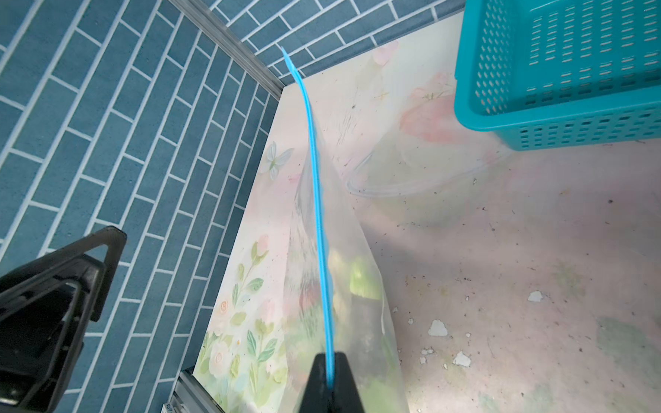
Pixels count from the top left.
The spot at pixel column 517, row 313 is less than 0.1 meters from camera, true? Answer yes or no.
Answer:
no
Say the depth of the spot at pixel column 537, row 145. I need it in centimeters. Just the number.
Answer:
27.5
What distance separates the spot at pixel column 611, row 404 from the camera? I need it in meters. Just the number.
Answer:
0.193
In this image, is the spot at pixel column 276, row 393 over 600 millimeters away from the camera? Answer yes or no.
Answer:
no
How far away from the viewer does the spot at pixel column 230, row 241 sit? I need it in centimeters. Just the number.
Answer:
65.2
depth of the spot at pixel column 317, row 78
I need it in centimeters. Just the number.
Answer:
62.3
